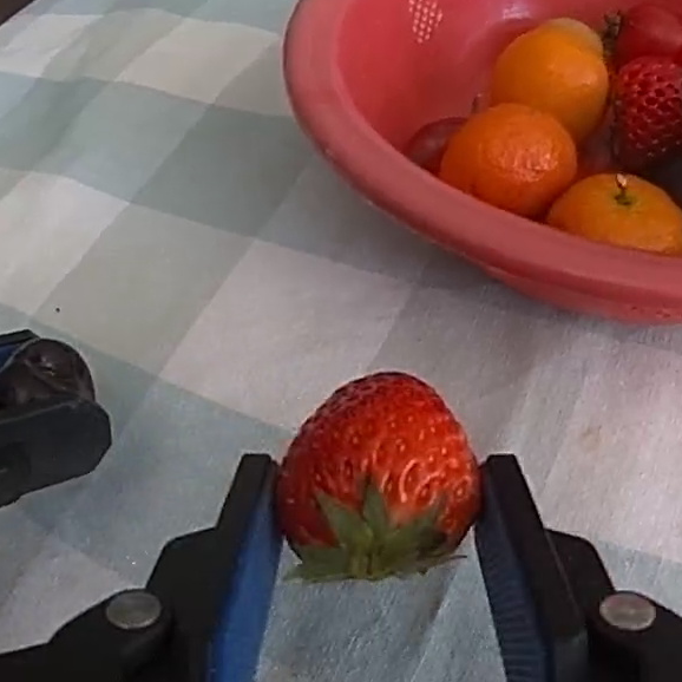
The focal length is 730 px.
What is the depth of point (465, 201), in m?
0.140
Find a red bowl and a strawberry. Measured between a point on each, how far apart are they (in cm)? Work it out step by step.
Red bowl: pixel (395, 35), depth ≈ 22.3 cm
Strawberry: pixel (375, 493), depth ≈ 10.5 cm
Gap in the image plane ≈ 11.3 cm
Depth gap = 22.3 − 10.5 = 11.8 cm
Total distance = √(gap in the image plane² + depth gap²) = √(11.3² + 11.8²) = 16.3 cm
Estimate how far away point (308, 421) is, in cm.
11.9
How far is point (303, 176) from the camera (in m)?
0.238
